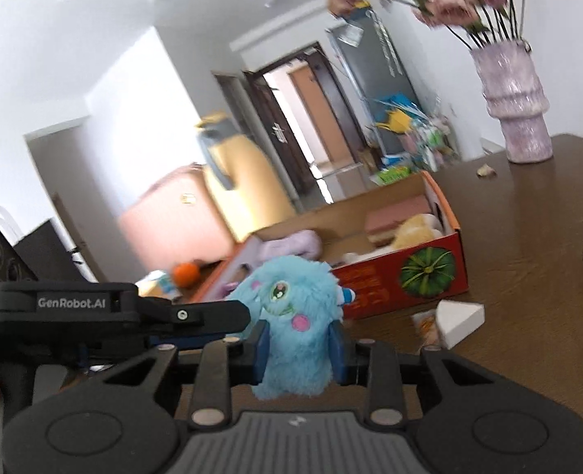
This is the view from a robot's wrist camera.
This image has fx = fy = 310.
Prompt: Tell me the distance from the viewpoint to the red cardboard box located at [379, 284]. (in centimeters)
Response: 28.6 cm

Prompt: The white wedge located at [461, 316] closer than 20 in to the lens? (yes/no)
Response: yes

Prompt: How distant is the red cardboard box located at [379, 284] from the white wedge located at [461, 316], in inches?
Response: 3.5 in

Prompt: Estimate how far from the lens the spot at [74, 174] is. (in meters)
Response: 3.337 m

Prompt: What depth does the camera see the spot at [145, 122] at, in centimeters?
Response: 283.2 cm

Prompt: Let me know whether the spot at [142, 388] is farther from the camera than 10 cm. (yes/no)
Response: no

